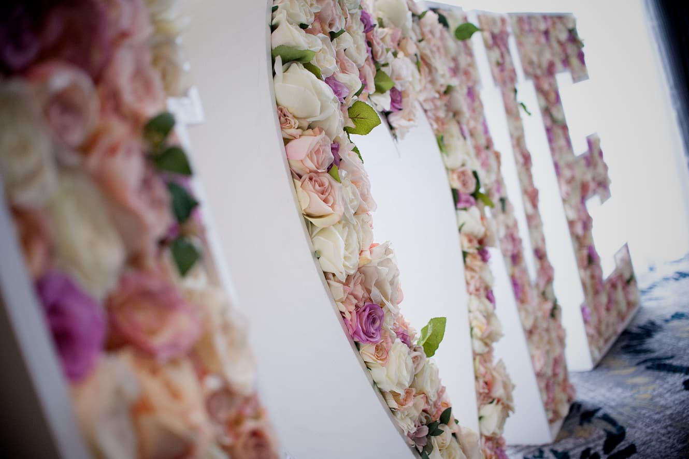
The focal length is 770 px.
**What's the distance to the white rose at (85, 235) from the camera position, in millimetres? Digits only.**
561

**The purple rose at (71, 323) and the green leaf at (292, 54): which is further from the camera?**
green leaf

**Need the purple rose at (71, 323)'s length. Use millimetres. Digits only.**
77

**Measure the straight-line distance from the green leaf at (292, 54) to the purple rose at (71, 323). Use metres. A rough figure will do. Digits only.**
0.63

